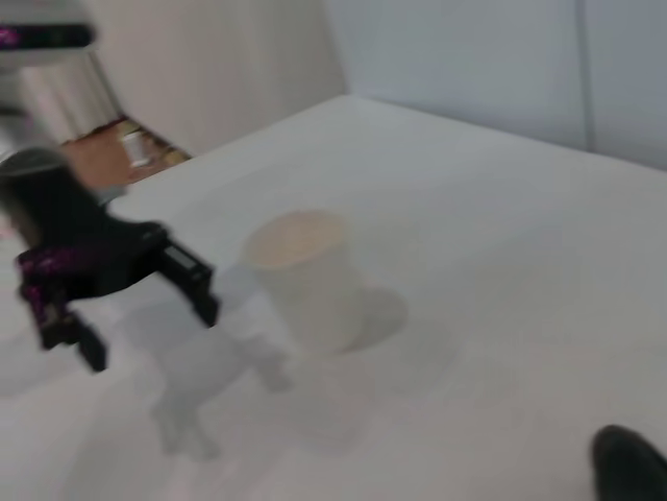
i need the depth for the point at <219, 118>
75.2 inches

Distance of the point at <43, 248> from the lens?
14.0 inches

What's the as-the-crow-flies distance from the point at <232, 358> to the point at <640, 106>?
14.6 inches

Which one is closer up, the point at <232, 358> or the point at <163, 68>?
the point at <232, 358>

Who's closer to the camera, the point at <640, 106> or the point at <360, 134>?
the point at <640, 106>

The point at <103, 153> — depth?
113.0 inches

